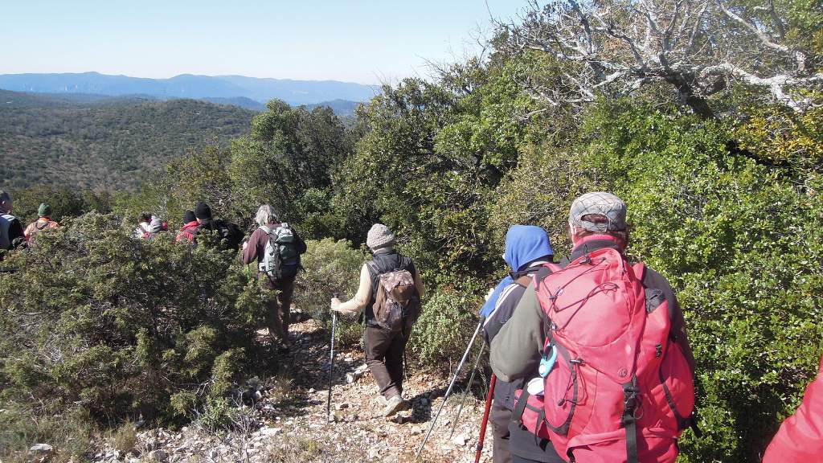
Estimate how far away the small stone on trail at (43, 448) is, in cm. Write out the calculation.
Opposite edges: (29, 449), (54, 449)
Real size ~ 18.8 cm
Apparent size = 54 - 29 = 25 px
Focal length ~ 480 px
Distance = focal length * real size / apparent size = 480 * 18.8 / 25 = 361.0 cm
